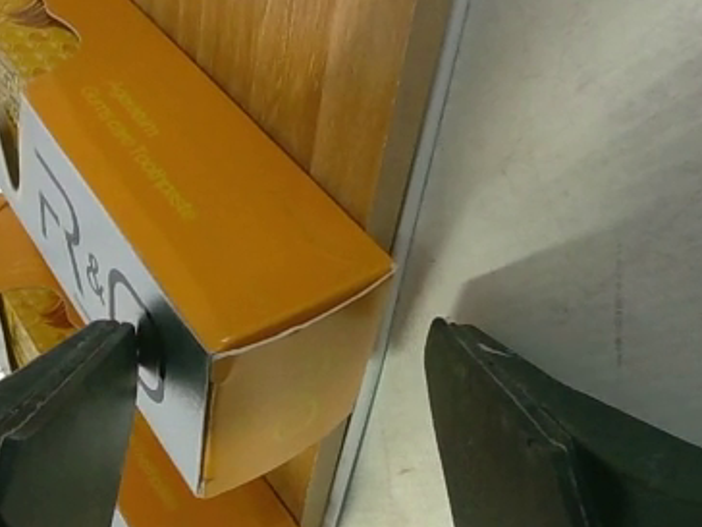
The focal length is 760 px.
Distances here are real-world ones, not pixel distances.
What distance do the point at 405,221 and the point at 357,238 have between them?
0.049ft

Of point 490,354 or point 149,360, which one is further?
point 149,360

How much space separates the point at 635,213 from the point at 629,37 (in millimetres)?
26

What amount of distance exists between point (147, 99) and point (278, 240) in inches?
1.95

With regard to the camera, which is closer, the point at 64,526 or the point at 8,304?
the point at 64,526

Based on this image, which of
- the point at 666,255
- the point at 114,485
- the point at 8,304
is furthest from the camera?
the point at 8,304

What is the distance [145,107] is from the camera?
0.158 m

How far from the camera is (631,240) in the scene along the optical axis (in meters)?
0.120

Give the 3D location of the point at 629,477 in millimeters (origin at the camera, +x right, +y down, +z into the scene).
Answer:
(26, 20, 75)

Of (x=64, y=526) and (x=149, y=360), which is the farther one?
(x=149, y=360)

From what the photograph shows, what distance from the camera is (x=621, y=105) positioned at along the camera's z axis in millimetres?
113

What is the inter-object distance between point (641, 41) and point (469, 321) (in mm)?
65

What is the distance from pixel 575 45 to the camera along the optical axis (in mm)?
115

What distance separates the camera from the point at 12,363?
26.9cm

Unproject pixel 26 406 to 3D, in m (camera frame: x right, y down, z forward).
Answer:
(-0.042, 0.018, 0.095)

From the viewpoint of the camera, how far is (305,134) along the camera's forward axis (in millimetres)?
151

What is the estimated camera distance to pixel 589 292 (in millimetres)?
130

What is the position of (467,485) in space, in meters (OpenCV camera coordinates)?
(0.018, 0.035, 0.124)

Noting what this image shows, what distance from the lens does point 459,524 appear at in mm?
130

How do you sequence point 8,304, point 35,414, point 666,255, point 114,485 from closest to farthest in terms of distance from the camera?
point 35,414 → point 666,255 → point 114,485 → point 8,304

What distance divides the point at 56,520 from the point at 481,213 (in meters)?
0.087

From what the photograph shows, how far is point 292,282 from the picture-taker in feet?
0.432

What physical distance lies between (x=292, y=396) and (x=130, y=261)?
0.040 meters
